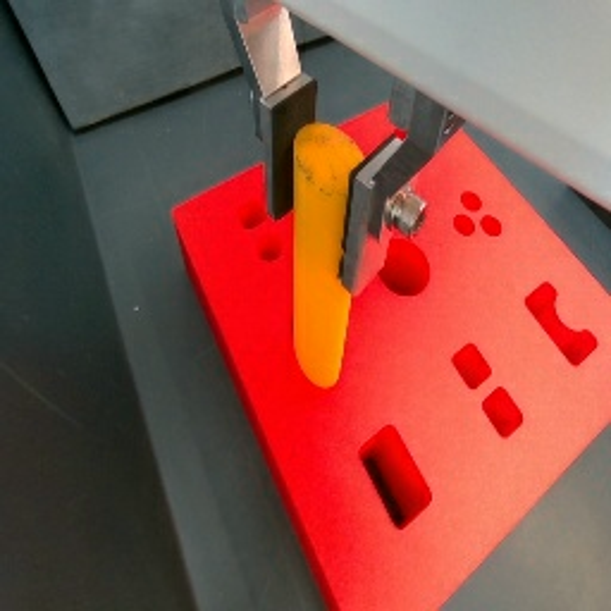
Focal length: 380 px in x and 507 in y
**Please verify whether the lens is less than 10 centimeters from the surface at (344,566).
Options: Yes | No**
No

**How far away from the viewer does the surface at (151,68) sit?
Options: 18.1 centimeters | 36.2 centimeters**
36.2 centimeters

**Need to know the nearer one: the surface at (70,488) or the surface at (249,576).
Options: the surface at (70,488) | the surface at (249,576)**
the surface at (70,488)

**how far is it the surface at (423,566) to the surface at (249,576)
Options: 3.9 centimeters | 6.2 centimeters | 9.8 centimeters**
9.8 centimeters

**Depth estimate for the surface at (435,122), please.
Options: 4.0 centimeters | 6.2 centimeters | 9.6 centimeters**
9.6 centimeters

